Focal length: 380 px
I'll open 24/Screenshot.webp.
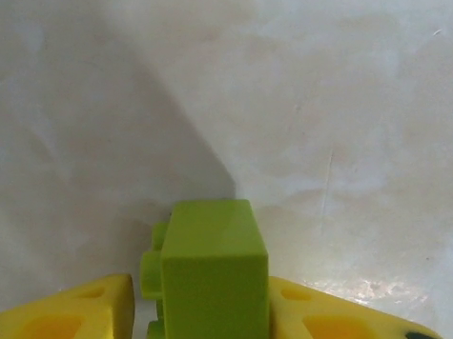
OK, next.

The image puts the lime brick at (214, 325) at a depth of 72 mm.
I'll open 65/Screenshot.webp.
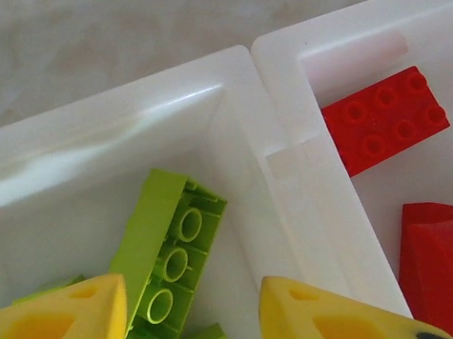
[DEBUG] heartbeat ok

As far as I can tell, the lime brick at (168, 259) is 137 mm from the camera.
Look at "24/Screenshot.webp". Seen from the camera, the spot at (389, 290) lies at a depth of 108 mm.
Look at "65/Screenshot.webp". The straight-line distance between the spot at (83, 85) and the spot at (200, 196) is 80 mm.
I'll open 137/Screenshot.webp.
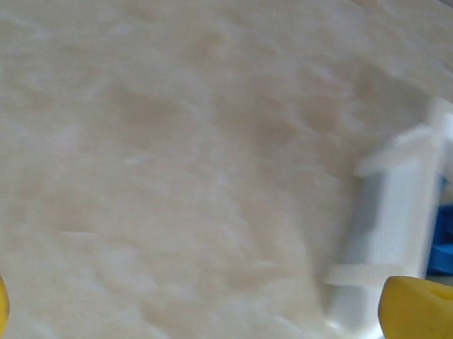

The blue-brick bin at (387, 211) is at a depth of 271 mm.
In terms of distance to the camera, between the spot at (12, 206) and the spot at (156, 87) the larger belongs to the spot at (156, 87).
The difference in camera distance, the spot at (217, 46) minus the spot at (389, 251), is 58 mm.
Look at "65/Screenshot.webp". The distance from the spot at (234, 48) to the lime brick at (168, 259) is 78 mm.
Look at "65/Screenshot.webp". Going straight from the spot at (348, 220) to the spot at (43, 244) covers 126 mm.
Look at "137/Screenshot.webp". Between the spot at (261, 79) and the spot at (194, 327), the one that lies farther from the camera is the spot at (261, 79).
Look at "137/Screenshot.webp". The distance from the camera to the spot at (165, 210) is 260 mm.
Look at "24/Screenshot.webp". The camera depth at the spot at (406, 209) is 104 mm.
